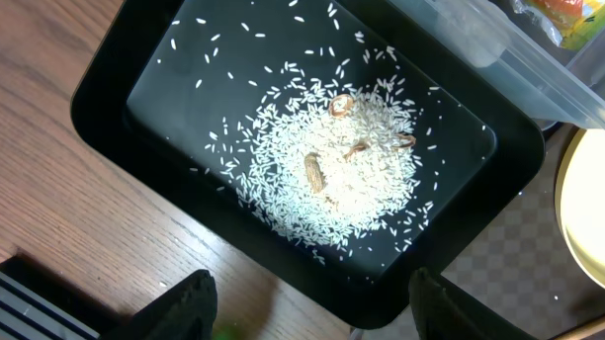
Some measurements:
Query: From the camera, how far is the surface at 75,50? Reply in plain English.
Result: The distance from the camera to the surface at 75,50 is 24.5 centimetres.
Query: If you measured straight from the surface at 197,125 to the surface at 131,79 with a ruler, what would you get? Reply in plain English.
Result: Straight-line distance, the surface at 197,125 to the surface at 131,79: 5.6 centimetres.
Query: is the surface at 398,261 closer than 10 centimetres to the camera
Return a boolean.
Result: False
